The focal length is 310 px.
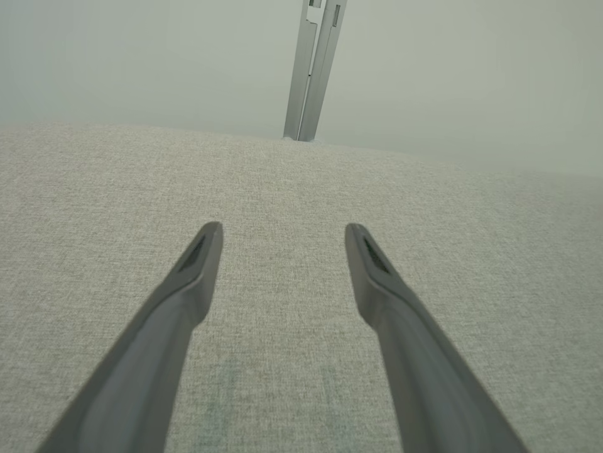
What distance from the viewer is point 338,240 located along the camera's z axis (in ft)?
0.746

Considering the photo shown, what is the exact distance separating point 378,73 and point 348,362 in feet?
2.012

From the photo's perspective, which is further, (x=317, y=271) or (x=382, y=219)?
(x=382, y=219)

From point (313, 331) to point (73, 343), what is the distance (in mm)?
119

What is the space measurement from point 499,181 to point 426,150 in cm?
39.4

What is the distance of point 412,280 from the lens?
8.28 inches

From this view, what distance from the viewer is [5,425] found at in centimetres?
11.0

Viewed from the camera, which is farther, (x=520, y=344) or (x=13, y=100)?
(x=13, y=100)

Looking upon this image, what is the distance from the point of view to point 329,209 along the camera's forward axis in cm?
25.5

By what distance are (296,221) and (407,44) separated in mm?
543

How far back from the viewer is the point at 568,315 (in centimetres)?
21.6

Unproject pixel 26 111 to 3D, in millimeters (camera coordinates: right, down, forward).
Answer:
(-578, -241, 577)

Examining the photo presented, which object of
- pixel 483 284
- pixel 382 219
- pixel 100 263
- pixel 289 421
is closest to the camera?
pixel 289 421

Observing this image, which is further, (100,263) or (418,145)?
(418,145)

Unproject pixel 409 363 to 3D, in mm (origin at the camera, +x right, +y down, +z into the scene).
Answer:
(22, 28, 65)

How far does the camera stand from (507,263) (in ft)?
0.803

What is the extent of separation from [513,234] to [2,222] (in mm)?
394

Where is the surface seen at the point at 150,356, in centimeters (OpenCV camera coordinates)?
(-3.1, 2.7, 6.2)

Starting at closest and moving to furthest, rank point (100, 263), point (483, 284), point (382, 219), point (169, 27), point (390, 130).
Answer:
point (100, 263) → point (483, 284) → point (382, 219) → point (169, 27) → point (390, 130)

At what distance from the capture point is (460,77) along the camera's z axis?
64.7cm

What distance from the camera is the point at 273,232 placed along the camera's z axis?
22.1 centimetres

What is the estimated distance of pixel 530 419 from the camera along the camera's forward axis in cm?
15.8

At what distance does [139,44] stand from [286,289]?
0.594 m
